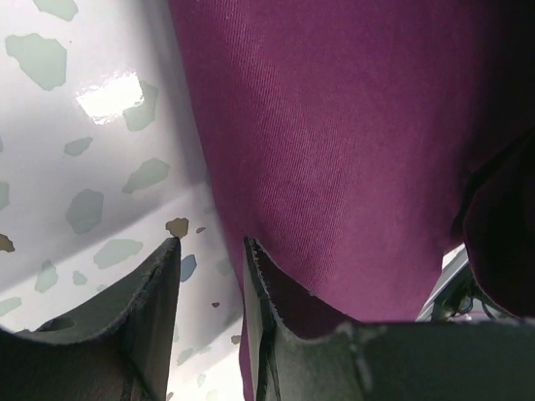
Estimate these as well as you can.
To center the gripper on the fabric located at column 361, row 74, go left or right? right
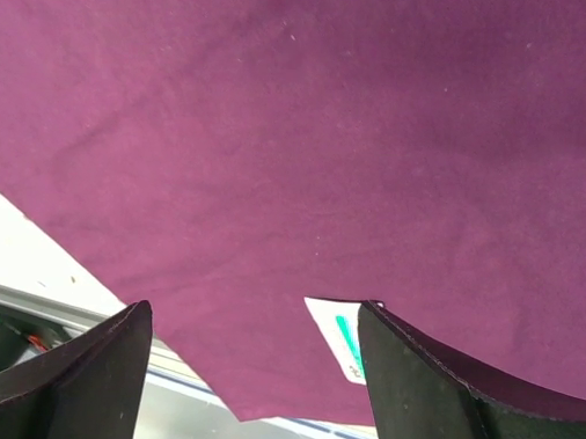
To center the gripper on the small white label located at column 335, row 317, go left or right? right
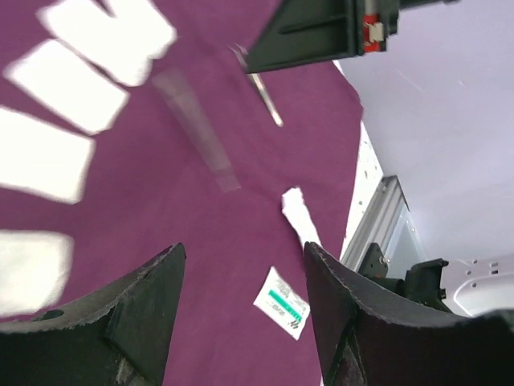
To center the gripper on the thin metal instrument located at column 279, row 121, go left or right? right
